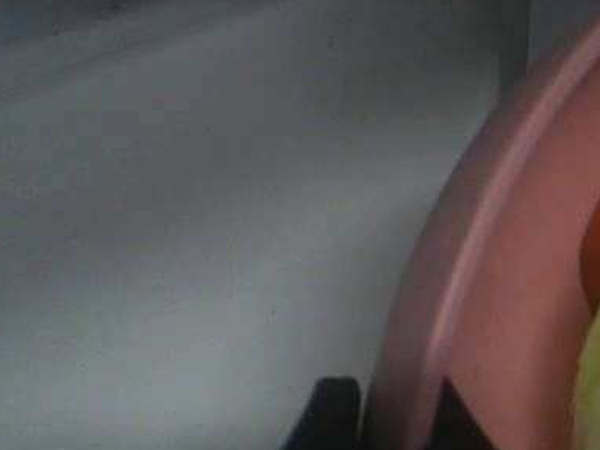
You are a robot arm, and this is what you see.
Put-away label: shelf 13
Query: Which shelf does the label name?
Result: Shelf 13
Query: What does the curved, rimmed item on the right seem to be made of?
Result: Probably plastic
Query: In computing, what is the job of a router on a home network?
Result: It passes data between the devices on the home network and the internet.
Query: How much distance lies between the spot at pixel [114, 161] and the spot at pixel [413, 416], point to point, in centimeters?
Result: Approximately 17.2 cm
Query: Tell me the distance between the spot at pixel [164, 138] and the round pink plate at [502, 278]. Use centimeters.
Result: Approximately 14.4 cm
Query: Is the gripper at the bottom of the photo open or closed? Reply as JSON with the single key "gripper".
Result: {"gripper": "open"}
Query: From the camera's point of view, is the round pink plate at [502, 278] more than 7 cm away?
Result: Yes
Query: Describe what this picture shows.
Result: A dim close-up shows dark gripper tips at the rim of a round pink dish, which holds partly visible reddish and yellow-green items, beside a plain grey surface.
